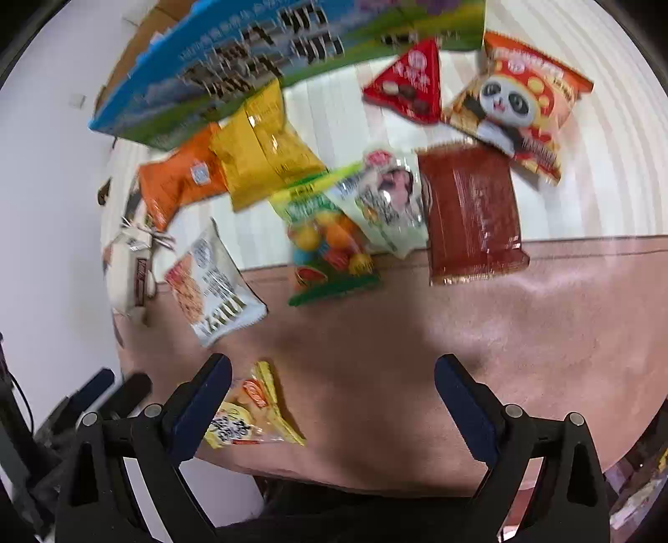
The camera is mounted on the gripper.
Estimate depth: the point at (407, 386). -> Roughly 18.4 centimetres.
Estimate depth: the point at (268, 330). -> Roughly 22.0 centimetres.
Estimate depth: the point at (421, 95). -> Roughly 13.4 centimetres.
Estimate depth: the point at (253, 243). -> Roughly 21.1 centimetres.
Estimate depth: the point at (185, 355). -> Roughly 27.0 centimetres.
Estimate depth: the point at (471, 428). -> Roughly 6.7 centimetres.
